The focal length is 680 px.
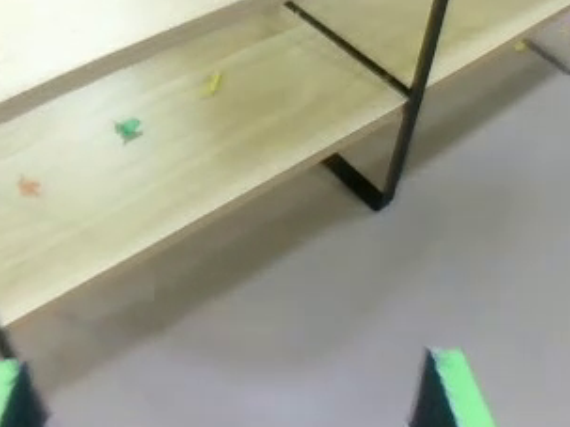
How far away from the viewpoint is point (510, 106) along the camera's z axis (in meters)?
0.855

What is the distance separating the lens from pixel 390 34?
0.661 metres

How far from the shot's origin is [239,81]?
1.977 ft

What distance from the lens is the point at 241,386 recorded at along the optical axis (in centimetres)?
59.4

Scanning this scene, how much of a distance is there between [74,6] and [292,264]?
381 mm

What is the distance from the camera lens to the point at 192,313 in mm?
635

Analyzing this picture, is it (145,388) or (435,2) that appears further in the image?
(145,388)

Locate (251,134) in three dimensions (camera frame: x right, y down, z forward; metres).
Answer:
(-0.028, -0.066, 0.564)

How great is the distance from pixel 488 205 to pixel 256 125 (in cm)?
31.6

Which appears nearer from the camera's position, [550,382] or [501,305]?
[550,382]

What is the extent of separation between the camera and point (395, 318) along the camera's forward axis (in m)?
0.651

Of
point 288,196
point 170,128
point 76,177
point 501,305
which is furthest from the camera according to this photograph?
point 288,196

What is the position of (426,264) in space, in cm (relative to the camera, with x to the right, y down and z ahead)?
(14.6, 5.2, 69.2)

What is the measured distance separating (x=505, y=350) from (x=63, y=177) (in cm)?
44.1

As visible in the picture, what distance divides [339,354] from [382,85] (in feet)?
0.820

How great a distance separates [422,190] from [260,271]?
21.2 centimetres

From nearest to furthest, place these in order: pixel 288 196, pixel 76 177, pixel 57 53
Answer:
pixel 57 53
pixel 76 177
pixel 288 196

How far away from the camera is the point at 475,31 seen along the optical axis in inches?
26.70

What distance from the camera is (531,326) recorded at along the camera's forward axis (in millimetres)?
656

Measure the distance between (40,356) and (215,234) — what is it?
0.214 meters

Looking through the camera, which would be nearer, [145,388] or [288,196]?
[145,388]

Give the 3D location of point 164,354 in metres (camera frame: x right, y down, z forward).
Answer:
(-0.108, 0.129, 0.606)

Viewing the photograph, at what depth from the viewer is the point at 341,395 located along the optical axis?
598 millimetres
